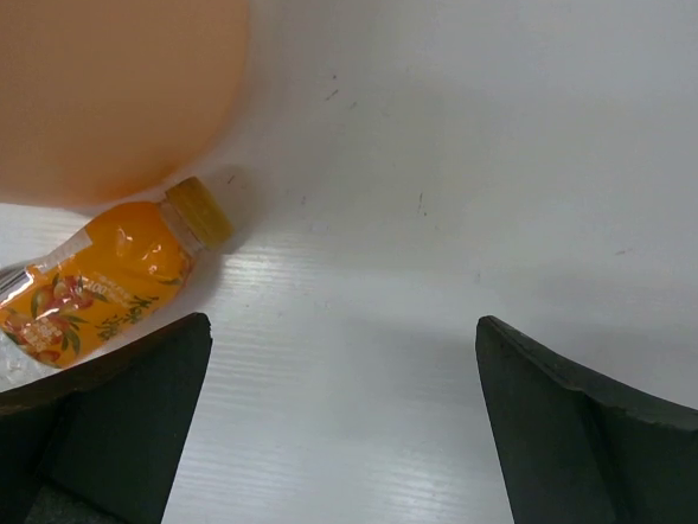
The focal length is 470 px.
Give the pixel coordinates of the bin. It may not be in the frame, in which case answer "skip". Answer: [100, 80]
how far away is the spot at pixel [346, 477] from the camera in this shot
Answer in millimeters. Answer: 271 mm.
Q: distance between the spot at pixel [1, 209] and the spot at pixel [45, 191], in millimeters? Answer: 98 mm.
